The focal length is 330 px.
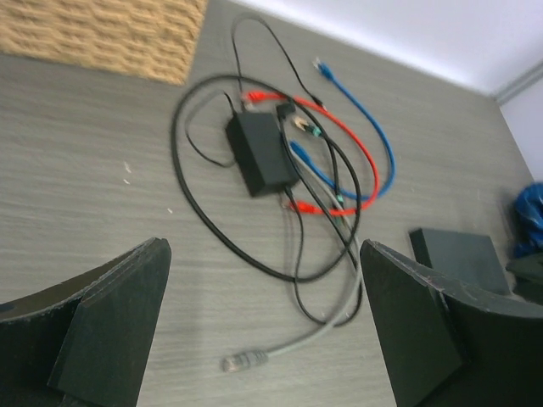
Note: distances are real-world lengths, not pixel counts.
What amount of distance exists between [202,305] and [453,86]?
78.3 centimetres

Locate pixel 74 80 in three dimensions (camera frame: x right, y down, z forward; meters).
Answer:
(-0.227, -0.143, 0.377)

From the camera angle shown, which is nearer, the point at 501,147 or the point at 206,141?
the point at 206,141

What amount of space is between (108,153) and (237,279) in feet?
0.636

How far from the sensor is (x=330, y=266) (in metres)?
0.409

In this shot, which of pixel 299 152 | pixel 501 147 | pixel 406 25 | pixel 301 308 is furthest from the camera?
pixel 501 147

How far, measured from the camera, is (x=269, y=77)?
0.520 meters

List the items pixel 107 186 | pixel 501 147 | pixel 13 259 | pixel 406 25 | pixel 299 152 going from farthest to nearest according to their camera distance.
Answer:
pixel 501 147 > pixel 406 25 > pixel 299 152 > pixel 107 186 > pixel 13 259

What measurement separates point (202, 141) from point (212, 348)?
0.790 ft

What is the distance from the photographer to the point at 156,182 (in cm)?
36.7

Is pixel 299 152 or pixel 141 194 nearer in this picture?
pixel 141 194

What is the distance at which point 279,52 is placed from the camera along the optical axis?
0.560 m

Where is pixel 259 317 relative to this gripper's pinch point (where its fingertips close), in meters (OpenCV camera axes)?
(-0.011, 0.100, 0.201)

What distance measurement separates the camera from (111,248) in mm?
319

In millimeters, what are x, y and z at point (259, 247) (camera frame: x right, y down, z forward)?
(-15, 48, 386)

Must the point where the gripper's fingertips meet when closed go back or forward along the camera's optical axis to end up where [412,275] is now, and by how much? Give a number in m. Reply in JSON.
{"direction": "back", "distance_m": 0.053}

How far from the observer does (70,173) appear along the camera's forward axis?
1.091ft

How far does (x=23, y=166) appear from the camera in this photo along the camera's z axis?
1.038 feet

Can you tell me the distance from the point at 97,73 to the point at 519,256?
725 mm

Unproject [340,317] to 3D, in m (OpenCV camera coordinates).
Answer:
(0.081, 0.133, 0.393)

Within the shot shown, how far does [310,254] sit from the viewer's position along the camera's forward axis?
1.349 ft

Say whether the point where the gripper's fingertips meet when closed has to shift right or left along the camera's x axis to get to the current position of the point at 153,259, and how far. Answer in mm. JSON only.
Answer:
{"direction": "left", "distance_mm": 42}

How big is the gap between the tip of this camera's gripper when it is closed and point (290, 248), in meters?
0.257

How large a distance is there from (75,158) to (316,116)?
34.3 centimetres

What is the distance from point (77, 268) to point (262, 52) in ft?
1.380

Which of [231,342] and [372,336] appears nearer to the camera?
[231,342]

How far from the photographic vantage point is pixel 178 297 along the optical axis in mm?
326
